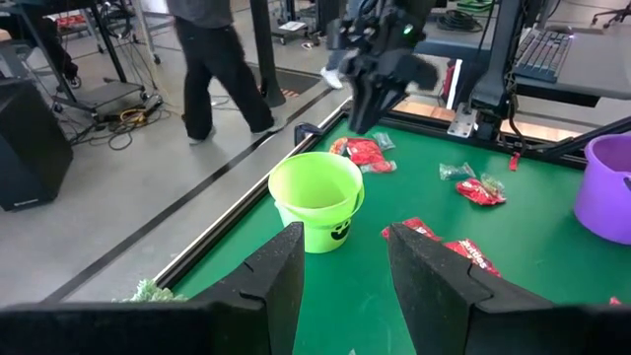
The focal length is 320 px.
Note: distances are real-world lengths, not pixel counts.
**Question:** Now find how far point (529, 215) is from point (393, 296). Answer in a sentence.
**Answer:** The estimated distance from point (529, 215) to point (393, 296) is 1.0ft.

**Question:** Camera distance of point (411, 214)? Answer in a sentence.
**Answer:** In this image, the depth of point (411, 214) is roughly 1.9ft.

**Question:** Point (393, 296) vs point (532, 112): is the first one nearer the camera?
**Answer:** Yes

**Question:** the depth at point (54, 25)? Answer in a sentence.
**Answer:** The distance between the lens and point (54, 25) is 8.6ft.

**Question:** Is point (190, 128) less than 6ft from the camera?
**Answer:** No

